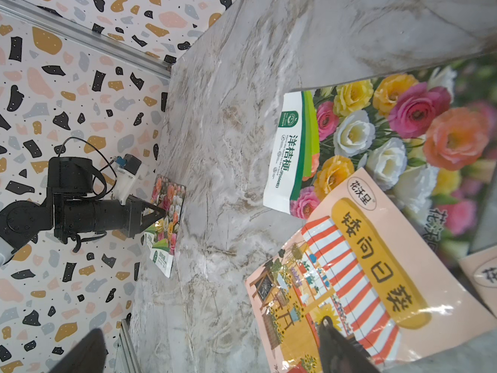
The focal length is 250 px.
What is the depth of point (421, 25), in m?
0.173
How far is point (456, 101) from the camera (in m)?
0.150
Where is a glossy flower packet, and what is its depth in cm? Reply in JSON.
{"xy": [416, 125], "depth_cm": 16.7}
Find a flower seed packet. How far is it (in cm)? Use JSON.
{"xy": [169, 193], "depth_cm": 55.6}
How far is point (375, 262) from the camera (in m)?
0.173
